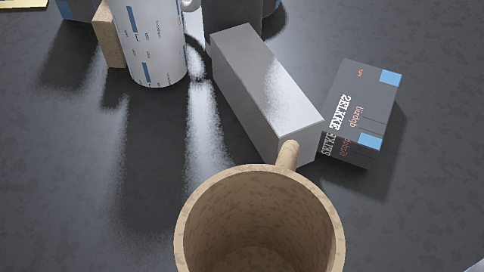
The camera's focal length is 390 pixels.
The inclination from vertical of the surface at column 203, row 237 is 2 deg.
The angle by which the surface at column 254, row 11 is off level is 90 deg.
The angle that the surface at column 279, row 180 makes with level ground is 90 deg.
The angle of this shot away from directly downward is 36 deg.
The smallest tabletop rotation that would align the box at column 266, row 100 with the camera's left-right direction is 64 deg.
